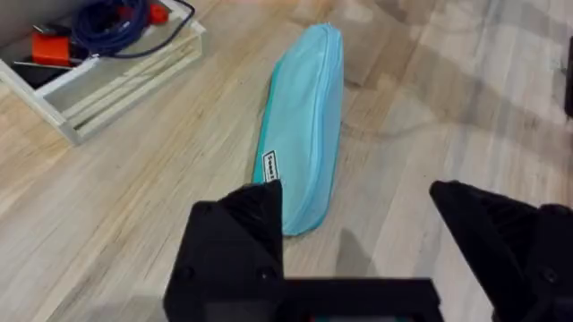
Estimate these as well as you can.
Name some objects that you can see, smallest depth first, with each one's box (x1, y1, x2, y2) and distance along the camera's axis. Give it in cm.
- light blue pencil case: [253, 24, 344, 235], 27.9 cm
- orange plastic object: [32, 32, 70, 66], 31.7 cm
- dark blue cable: [72, 0, 195, 59], 33.1 cm
- white wooden box: [0, 0, 205, 144], 33.3 cm
- orange plastic object: [150, 4, 169, 25], 34.7 cm

